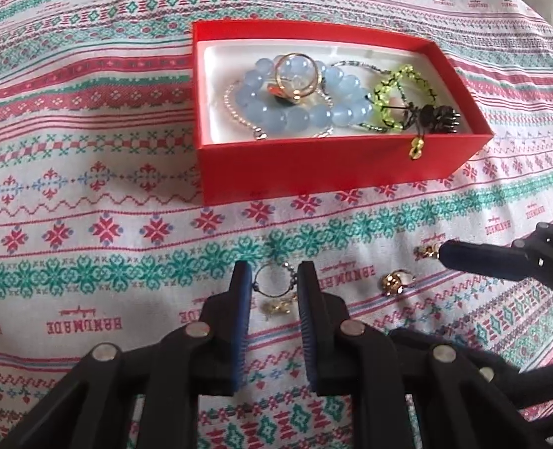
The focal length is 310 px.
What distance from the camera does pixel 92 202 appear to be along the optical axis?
0.144 m

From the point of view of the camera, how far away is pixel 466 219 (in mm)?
194

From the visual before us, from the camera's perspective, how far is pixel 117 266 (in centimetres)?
13.8

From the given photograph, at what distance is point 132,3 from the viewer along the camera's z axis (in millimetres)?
189

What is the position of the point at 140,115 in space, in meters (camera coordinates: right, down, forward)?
(-0.090, -0.071, 0.180)

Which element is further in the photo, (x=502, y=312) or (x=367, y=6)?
(x=367, y=6)

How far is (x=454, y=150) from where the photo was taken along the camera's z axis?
16.3 cm

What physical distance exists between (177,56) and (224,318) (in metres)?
0.194

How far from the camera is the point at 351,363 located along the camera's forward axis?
2.89 inches

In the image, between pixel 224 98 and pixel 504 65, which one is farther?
pixel 504 65

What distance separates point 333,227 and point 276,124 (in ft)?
0.221

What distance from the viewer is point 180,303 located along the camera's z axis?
0.148 metres

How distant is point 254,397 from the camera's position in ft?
0.442

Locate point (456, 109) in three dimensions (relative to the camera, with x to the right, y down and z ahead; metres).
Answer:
(0.128, -0.078, 0.178)

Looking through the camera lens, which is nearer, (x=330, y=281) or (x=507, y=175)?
(x=330, y=281)

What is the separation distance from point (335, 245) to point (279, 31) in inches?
5.34

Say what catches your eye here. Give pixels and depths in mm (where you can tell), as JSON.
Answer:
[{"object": "blue bead bracelet", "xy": [335, 105]}, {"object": "black charm", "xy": [440, 118], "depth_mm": 165}, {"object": "small gold earring", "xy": [280, 304], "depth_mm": 156}, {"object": "red box", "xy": [325, 167], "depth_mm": 155}, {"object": "patterned cloth", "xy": [36, 179], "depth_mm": 135}, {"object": "gold ring", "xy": [394, 282]}]

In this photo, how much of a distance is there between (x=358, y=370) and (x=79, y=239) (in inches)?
5.52
